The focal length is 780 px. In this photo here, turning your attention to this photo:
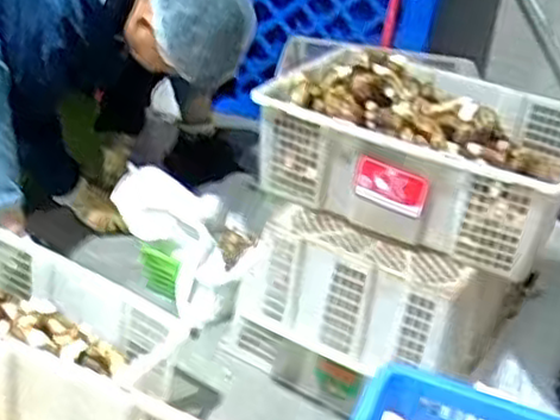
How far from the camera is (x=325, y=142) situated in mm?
1150

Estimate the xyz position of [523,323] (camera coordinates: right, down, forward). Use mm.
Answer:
(443, 205, 1420)

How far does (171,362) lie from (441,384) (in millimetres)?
554

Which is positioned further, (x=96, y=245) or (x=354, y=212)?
(x=96, y=245)

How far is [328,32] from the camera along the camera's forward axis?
2.208 meters

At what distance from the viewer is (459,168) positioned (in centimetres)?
105.9

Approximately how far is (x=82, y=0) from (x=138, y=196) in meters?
0.369

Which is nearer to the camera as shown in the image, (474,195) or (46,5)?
(474,195)

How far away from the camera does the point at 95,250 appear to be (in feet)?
5.490

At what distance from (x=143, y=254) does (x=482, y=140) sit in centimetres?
68.4

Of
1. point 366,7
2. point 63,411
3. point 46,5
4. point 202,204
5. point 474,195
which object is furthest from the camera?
point 366,7

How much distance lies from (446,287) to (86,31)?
771 millimetres

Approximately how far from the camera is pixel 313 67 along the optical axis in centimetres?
137.2

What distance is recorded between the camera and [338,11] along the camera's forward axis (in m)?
2.192

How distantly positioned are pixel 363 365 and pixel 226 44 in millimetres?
613

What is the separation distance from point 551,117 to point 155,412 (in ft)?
2.578

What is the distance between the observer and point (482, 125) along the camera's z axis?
122.1 centimetres

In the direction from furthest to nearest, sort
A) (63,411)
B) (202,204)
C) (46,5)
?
(202,204)
(46,5)
(63,411)

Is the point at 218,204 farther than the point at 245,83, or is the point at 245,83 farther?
the point at 245,83

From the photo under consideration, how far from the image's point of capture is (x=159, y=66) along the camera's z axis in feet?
4.644

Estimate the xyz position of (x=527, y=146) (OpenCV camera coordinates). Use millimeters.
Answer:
(387, -99, 1224)

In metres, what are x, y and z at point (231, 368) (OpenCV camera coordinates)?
(-0.086, 0.280, 1.387)

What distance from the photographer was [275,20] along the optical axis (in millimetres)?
2173
